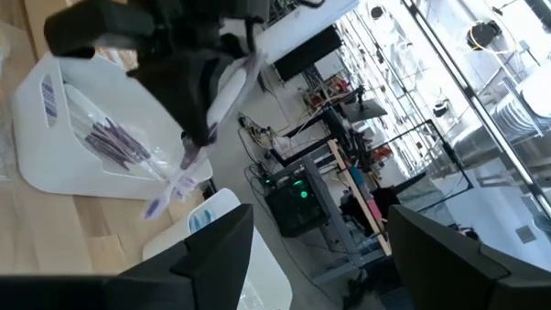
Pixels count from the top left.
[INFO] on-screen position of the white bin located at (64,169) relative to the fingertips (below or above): above
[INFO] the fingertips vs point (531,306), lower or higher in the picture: higher
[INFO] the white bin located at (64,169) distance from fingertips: 11 inches
